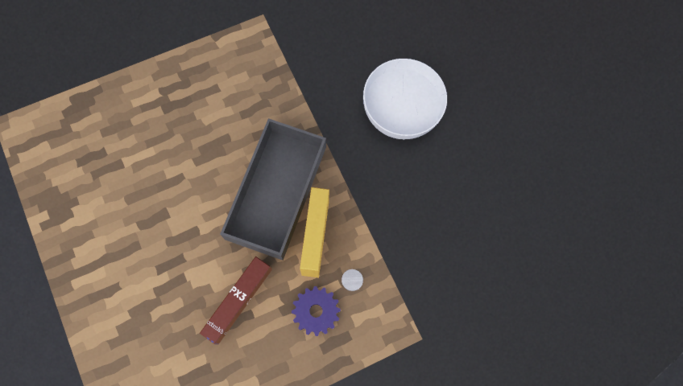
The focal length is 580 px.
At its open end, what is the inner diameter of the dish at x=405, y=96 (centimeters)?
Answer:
10
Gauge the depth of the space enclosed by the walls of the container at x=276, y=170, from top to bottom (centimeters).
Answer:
3
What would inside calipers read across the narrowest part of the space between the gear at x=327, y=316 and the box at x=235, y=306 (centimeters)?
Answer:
4
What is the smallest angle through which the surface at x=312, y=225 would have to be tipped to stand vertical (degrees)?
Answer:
90
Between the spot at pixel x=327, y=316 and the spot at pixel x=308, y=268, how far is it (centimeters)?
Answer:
7
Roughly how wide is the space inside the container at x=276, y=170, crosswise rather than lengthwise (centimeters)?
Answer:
6
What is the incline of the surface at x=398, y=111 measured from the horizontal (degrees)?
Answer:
0
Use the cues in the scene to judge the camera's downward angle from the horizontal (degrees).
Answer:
75
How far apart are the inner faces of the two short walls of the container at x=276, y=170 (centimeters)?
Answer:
14
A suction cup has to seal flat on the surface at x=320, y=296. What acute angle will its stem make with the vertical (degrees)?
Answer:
0
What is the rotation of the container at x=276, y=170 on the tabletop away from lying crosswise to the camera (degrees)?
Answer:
71
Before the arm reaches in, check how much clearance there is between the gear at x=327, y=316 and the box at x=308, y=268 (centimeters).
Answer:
1
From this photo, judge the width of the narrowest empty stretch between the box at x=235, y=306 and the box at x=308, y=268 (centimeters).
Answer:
3
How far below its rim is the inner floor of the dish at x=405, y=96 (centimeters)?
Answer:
2
